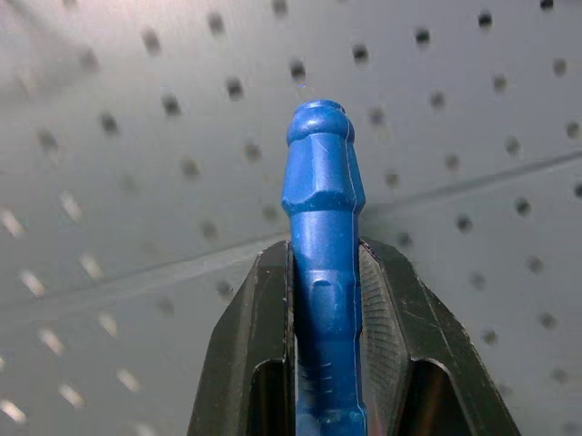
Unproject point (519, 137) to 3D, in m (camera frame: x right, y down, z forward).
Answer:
(0.109, -0.040, 0.165)

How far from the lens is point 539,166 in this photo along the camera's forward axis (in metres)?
0.167

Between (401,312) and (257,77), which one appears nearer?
(401,312)

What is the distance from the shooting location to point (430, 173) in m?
0.166

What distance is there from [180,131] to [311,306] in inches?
4.29

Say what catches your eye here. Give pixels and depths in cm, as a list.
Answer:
- blue-handled screwdriver (324,272): 8.9 cm

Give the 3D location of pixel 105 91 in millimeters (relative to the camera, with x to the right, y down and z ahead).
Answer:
(-81, -58, 157)

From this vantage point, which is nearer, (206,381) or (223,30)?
(206,381)

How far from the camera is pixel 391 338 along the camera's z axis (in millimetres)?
66

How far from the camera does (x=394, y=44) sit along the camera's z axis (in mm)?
158

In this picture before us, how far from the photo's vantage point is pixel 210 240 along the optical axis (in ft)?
0.537

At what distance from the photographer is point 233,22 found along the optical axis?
0.511ft

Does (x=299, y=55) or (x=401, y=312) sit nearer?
(x=401, y=312)

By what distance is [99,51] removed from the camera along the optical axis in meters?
0.156

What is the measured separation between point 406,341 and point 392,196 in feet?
0.371

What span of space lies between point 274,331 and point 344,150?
0.056 m

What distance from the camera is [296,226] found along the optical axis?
9.6 centimetres

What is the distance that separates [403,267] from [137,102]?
5.39 inches
